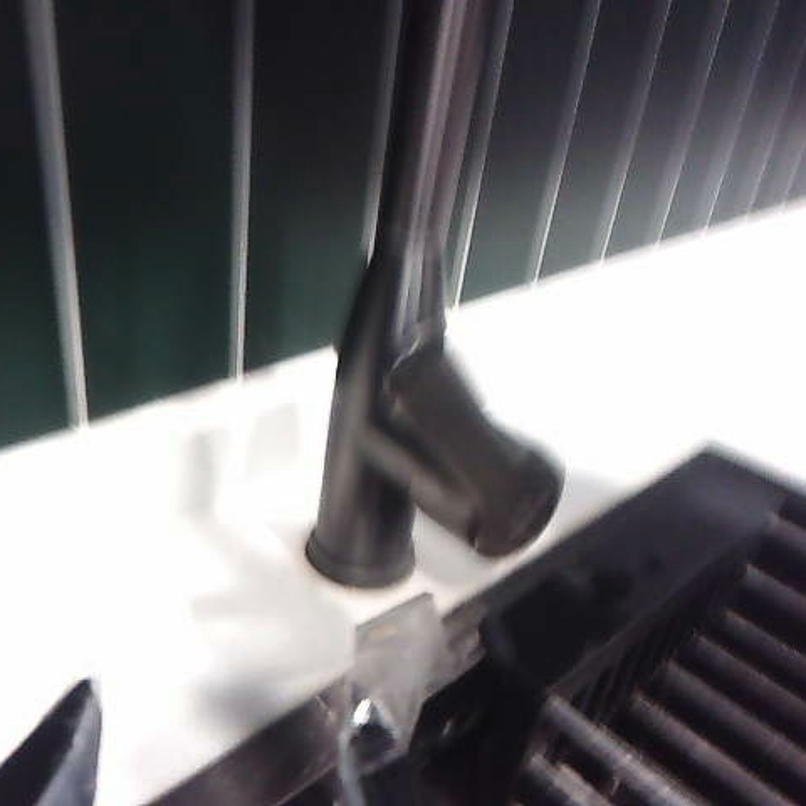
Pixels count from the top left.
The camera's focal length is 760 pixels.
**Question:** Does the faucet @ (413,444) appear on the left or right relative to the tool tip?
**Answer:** right

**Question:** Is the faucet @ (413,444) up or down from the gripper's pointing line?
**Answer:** down

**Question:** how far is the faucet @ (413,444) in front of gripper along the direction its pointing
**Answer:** 15.4 cm

